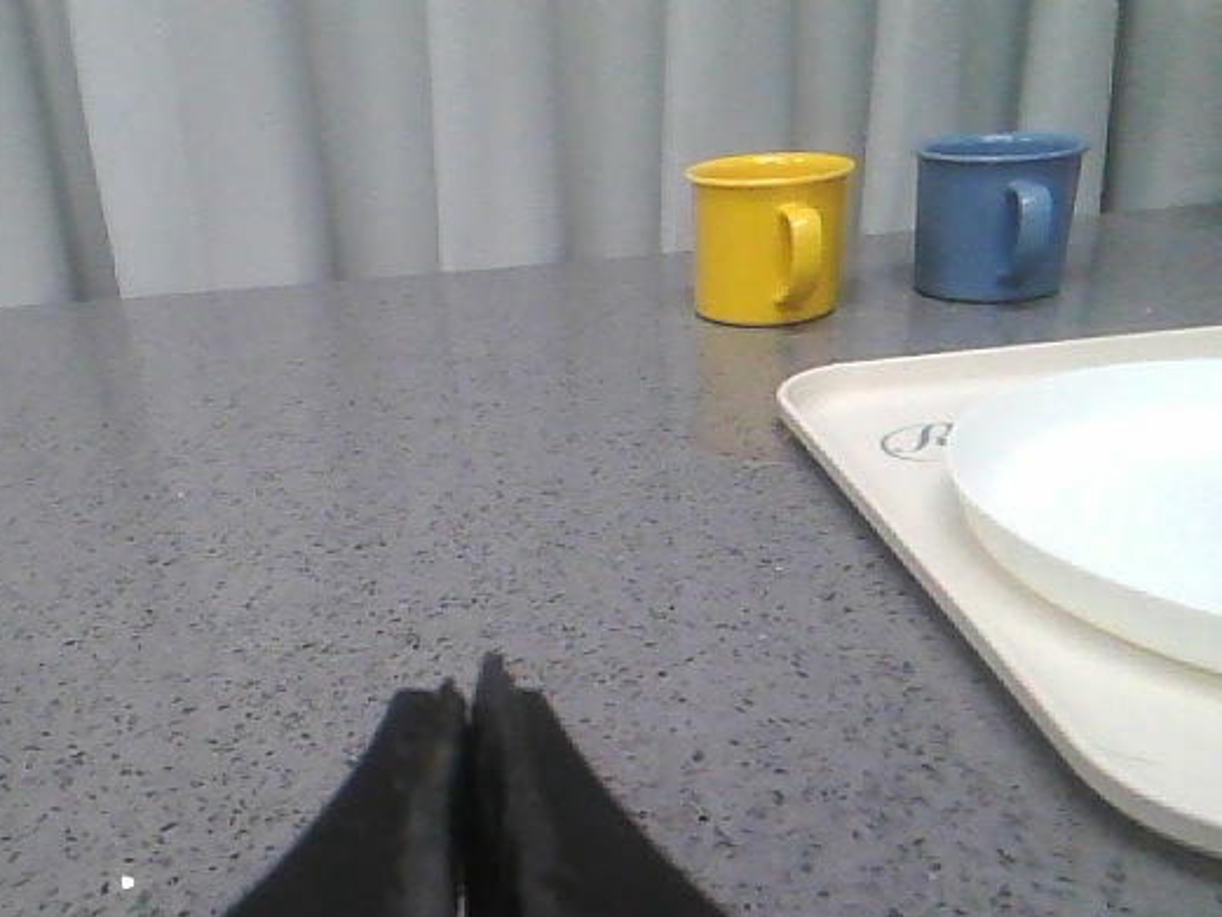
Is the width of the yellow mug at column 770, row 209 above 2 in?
Yes.
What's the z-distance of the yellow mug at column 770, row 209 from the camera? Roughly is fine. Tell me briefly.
Looks like 21 in.
